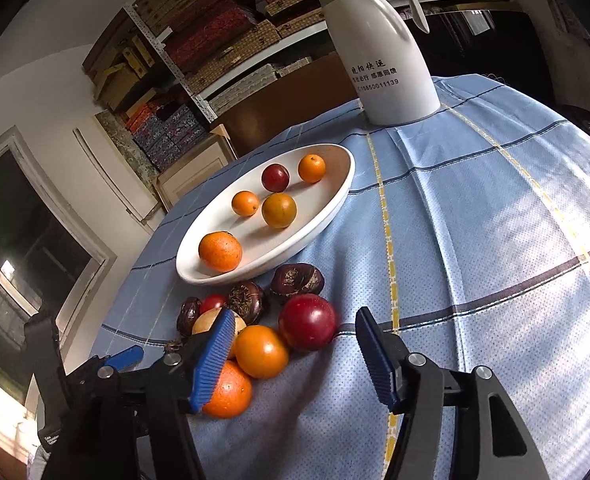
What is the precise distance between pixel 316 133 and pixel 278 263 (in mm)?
379

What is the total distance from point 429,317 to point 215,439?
0.580 feet

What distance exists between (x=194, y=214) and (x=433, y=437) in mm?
578

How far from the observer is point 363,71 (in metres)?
0.30

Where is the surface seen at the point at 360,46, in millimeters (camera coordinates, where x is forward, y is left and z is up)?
(271, -98, 293)

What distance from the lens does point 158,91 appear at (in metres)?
1.24

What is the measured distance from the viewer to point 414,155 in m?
0.26

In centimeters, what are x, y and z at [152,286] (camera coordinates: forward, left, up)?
(38.7, 26.1, -8.3)

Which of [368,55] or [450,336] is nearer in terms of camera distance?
[450,336]

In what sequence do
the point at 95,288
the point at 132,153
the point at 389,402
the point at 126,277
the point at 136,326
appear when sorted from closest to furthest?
1. the point at 389,402
2. the point at 136,326
3. the point at 126,277
4. the point at 95,288
5. the point at 132,153

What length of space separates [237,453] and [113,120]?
1.89 metres

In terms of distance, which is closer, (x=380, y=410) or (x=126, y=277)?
(x=380, y=410)

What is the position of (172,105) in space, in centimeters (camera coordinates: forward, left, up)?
(133.9, 83.7, 92.9)

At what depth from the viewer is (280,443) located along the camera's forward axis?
0.11 m

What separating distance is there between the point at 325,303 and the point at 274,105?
1179 millimetres

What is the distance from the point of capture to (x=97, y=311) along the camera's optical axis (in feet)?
3.08

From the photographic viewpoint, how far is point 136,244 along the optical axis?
128.8cm

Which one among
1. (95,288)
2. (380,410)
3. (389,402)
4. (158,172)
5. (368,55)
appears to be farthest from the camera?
(158,172)

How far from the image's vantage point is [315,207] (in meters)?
0.27

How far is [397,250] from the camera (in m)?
0.18

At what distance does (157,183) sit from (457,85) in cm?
163.5

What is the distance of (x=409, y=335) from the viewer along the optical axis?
0.13m
